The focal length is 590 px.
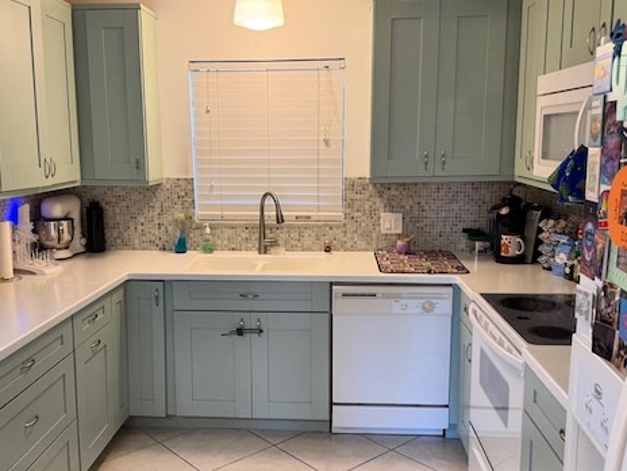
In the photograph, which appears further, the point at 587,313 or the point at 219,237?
the point at 219,237

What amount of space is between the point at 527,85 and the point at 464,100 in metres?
0.32

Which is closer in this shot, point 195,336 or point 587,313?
point 587,313

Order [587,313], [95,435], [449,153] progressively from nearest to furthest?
[587,313]
[95,435]
[449,153]

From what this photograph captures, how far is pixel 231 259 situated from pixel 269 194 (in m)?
0.45

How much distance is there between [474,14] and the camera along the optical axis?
3099 millimetres

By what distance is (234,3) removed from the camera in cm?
340

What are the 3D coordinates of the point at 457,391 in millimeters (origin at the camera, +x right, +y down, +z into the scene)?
(743, 808, 3060)

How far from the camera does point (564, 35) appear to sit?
2.49 meters

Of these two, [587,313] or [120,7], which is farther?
[120,7]

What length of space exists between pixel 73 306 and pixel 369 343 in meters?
1.46

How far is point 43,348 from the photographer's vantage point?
2.18 m

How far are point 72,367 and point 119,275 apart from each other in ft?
2.03

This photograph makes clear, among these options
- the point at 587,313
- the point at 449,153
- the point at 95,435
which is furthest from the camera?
the point at 449,153

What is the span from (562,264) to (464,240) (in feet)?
2.41

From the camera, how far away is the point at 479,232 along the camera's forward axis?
3.46 metres

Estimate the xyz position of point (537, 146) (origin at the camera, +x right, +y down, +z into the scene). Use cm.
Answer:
(102, -40, 274)

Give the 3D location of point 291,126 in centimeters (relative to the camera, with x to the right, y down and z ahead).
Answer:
(-14, -65, 351)

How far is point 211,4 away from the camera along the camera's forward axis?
3.41 metres

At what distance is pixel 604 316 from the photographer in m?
1.12

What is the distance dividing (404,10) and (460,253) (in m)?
1.40

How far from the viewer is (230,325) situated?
308 centimetres

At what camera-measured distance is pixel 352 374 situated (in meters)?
3.08
